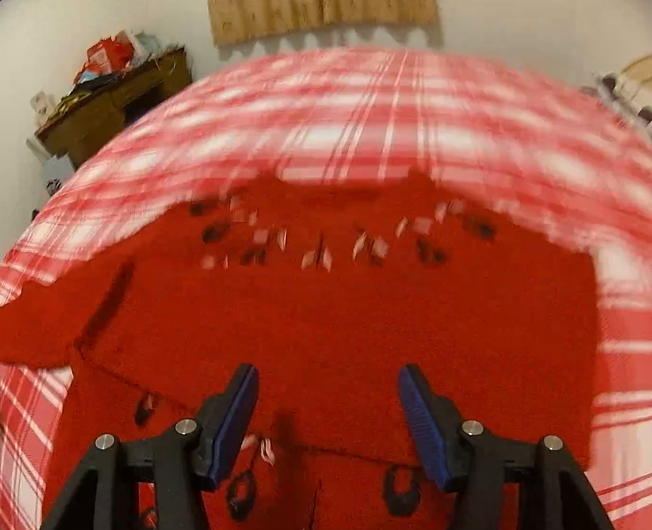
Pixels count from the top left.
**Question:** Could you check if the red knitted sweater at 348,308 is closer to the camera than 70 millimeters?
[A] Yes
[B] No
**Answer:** B

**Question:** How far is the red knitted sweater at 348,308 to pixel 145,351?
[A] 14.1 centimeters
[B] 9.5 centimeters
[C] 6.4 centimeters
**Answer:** A

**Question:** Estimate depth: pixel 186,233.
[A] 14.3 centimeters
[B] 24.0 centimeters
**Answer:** B

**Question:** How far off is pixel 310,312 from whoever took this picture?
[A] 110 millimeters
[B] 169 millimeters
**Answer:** B

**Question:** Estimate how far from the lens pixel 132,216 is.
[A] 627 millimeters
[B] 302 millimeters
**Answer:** B

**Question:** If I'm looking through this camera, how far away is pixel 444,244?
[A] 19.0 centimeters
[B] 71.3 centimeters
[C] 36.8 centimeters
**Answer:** A

